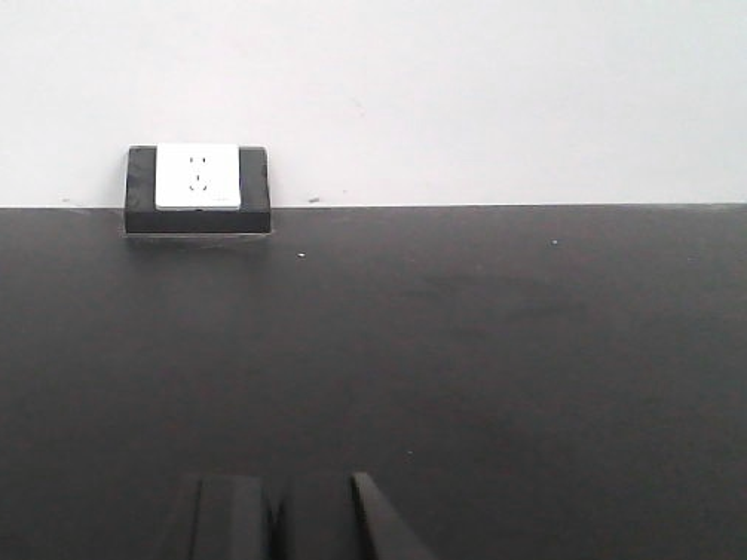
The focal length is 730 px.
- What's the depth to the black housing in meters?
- Roughly 0.739 meters.
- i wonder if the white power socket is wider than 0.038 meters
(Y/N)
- Y.
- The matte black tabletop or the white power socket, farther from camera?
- The white power socket.
